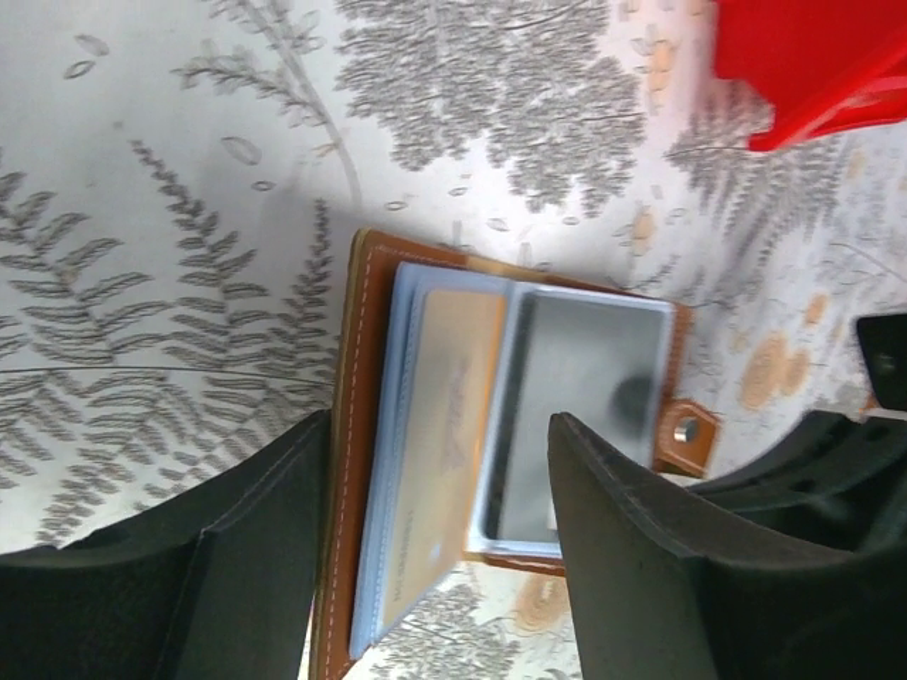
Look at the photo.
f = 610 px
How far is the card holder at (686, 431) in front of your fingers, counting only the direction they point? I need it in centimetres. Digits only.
3.1

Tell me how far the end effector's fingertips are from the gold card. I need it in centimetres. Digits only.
2.8

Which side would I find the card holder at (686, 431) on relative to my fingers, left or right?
right

